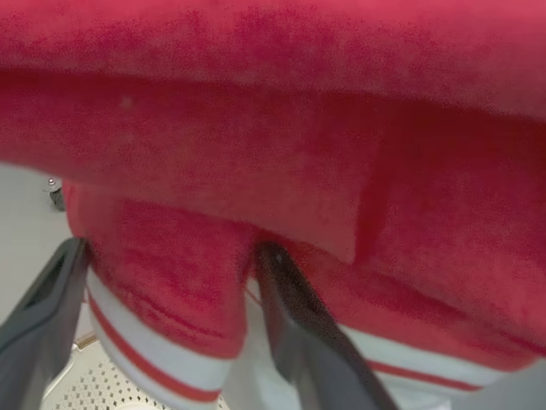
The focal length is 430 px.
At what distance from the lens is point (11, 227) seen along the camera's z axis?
75.9cm

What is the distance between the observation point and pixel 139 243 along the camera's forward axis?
0.09 metres

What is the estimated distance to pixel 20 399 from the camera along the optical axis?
5.7 cm

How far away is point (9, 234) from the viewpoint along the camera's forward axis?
0.74 metres

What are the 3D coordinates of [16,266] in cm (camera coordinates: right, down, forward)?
(-46.2, 11.1, 68.2)

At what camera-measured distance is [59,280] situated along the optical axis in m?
0.08

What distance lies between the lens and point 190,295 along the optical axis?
0.300 ft

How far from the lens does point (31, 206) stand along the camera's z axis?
0.81m

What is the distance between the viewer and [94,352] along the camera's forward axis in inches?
16.86

